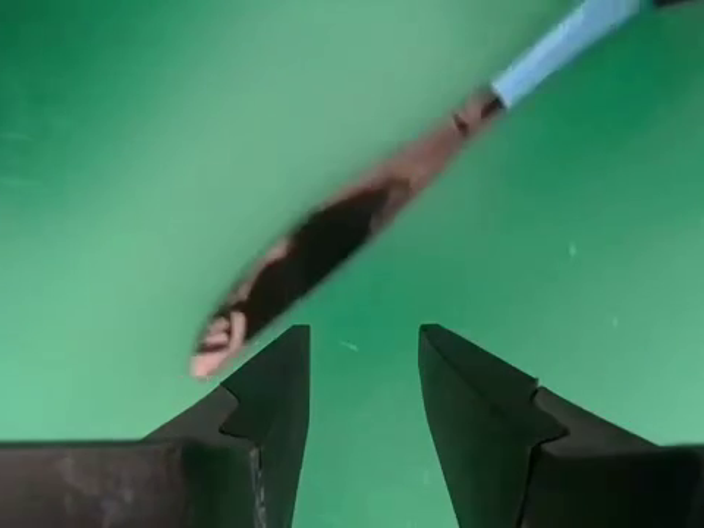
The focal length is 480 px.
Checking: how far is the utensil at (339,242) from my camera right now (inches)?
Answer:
It's about 5.9 inches away.
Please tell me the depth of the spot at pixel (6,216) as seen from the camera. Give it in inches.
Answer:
Roughly 5.6 inches from the viewpoint.
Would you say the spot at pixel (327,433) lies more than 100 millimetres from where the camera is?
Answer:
yep
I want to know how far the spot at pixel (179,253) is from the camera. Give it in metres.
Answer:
0.146 metres.
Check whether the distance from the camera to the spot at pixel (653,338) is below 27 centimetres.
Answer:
yep
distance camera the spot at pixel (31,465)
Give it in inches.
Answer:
1.3 inches or so.
